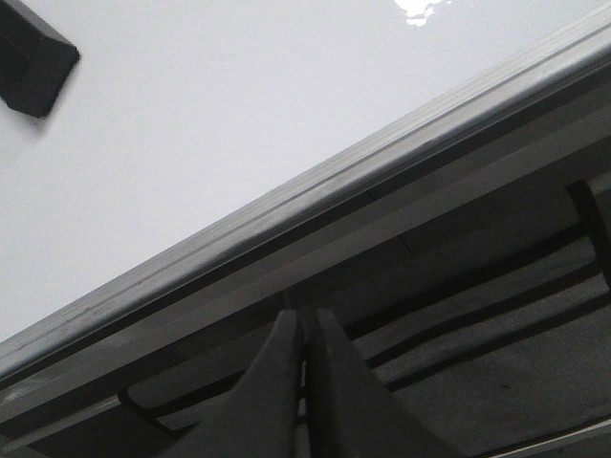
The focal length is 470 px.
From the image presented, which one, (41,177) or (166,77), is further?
(41,177)

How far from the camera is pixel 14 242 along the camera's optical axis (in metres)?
0.311

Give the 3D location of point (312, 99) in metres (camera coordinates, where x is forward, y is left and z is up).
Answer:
(0.239, -0.003, 0.066)

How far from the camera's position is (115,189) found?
0.929 ft

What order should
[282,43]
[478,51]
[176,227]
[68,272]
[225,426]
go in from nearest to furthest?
[225,426] < [478,51] < [282,43] < [176,227] < [68,272]

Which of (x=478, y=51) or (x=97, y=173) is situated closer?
(x=478, y=51)

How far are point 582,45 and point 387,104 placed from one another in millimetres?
82

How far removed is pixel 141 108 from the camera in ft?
0.910

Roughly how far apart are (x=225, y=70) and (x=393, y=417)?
0.226 meters

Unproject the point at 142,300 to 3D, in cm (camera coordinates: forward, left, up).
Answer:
(26.5, 9.0, -4.0)

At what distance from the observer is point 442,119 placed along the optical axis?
0.690 feet

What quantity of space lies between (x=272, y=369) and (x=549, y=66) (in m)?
0.179

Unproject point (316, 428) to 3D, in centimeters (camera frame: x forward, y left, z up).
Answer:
(9.4, -0.2, -3.9)

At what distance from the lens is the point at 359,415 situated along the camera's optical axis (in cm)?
7.3

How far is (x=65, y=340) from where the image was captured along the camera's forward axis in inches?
11.06

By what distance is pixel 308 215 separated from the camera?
234mm

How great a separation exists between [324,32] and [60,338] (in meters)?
0.228

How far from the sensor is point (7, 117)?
317mm

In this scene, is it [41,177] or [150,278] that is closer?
[150,278]

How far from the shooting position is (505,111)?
0.668ft

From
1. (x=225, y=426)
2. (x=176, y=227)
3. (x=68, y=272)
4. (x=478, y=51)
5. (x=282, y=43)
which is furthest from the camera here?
(x=68, y=272)

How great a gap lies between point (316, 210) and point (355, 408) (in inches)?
6.38

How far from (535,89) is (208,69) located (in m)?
0.166
